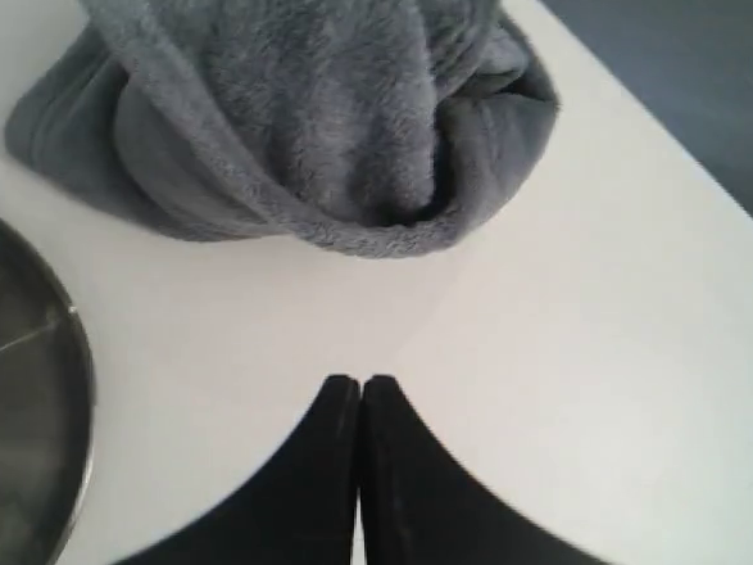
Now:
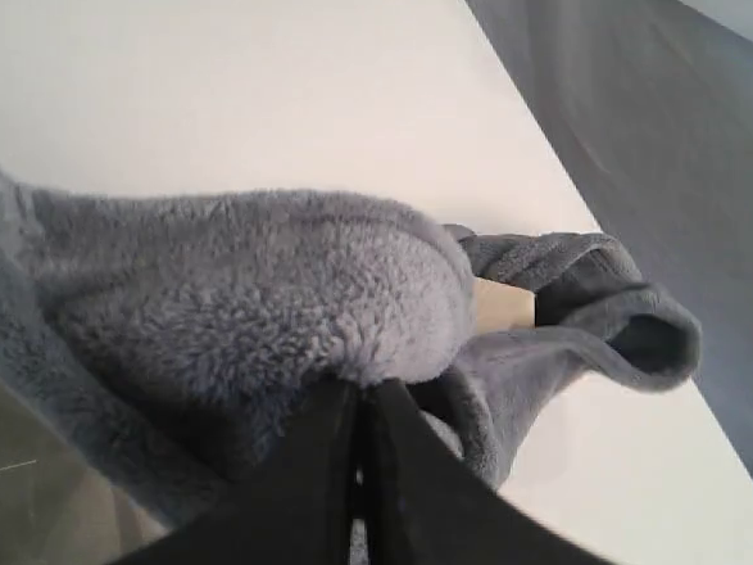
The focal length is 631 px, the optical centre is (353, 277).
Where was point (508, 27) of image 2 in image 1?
out of view
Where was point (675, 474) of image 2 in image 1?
[615, 210]
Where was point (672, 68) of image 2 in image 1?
out of view
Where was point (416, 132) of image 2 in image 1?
out of view
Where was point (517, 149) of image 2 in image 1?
out of view
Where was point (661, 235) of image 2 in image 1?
out of view
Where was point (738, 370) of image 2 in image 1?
[686, 58]
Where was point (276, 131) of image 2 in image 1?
out of view
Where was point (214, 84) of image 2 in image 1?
out of view
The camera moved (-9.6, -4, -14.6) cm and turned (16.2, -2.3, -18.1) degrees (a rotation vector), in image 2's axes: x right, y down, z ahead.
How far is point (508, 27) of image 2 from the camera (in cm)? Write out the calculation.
Same point in image 1: out of view, so can't triangulate
Depth ≈ 119.2 cm
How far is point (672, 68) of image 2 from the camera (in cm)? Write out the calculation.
Same point in image 1: out of view, so can't triangulate
Depth ≈ 92.5 cm
